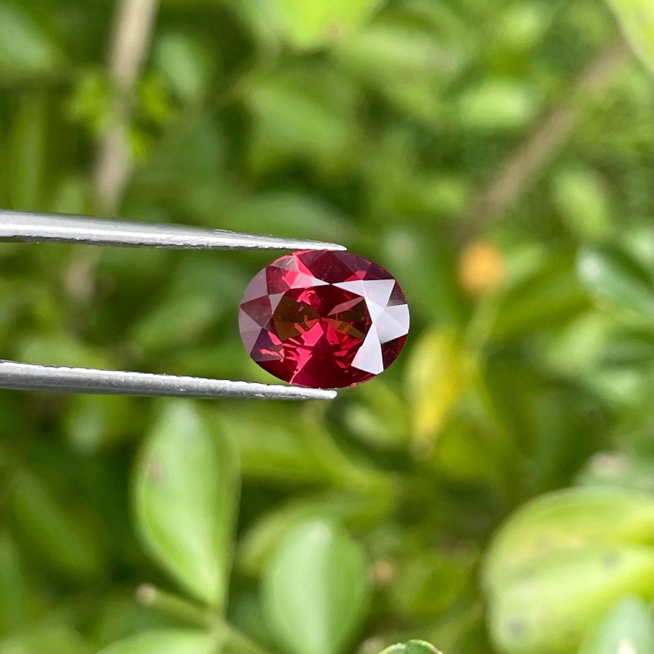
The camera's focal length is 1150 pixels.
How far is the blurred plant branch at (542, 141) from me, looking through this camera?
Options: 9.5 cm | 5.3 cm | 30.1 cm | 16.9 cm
16.9 cm
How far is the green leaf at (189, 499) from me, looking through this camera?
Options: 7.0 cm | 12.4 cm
12.4 cm
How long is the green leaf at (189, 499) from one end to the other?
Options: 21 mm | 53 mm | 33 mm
21 mm
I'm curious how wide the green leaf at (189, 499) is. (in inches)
0.4 in
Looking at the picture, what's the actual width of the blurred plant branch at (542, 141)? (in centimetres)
0.5 cm
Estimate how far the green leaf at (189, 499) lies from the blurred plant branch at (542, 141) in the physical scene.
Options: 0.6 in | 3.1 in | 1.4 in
3.1 in
